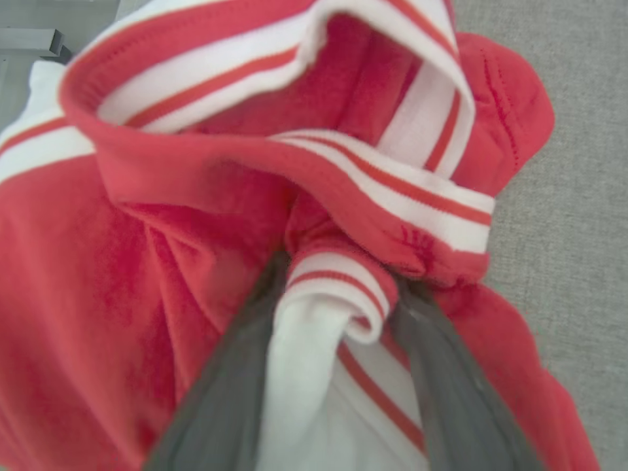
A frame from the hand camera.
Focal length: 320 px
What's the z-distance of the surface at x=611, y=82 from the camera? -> 11.3 cm
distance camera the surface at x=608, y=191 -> 10.8 cm
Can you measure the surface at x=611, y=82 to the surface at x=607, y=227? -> 5.7 cm
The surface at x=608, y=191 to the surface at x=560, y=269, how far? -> 3.4 cm
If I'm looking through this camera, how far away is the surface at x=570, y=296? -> 10.6 cm
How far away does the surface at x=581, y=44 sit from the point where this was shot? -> 11.7 cm
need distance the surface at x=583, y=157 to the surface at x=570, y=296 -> 5.2 cm
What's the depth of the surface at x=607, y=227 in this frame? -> 10.6 cm
